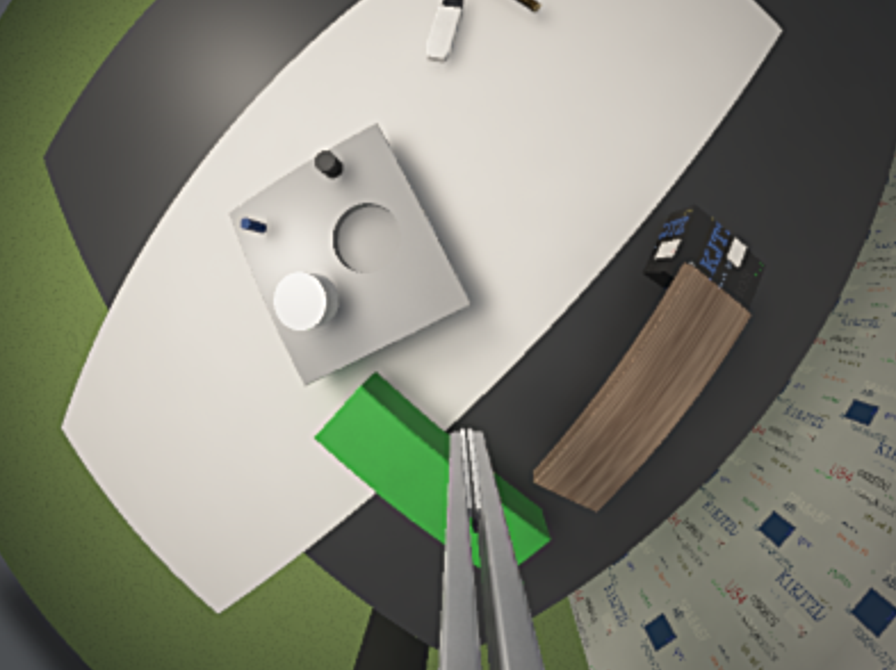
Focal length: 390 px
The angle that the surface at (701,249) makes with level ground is 0 deg.
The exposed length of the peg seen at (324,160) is 0.013 m.
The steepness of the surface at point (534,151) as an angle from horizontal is 0 deg.
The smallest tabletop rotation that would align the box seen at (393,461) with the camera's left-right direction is 42 deg.
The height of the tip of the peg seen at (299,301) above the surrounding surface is 0.017 m.
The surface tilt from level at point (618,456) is 12 deg.
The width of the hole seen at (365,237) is 0.033 m.
